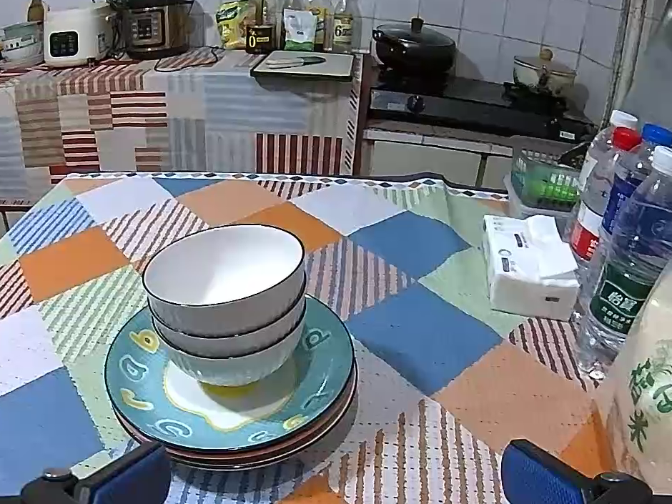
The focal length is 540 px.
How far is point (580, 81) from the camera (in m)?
1.52
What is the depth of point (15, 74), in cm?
144.7
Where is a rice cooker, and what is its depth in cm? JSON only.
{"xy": [78, 35], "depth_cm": 139.8}
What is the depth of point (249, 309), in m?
0.33
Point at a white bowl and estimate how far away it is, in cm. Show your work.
Location: (229, 371)
Edge pixels: (176, 366), (294, 350)
Size in pixels = √((294 − 176)² + (366 − 350)²) = 119 px
True size ≈ 8.3 cm
Depth = focal length × true size / size in pixels = 540 × 8.3 / 119 = 37.7 cm
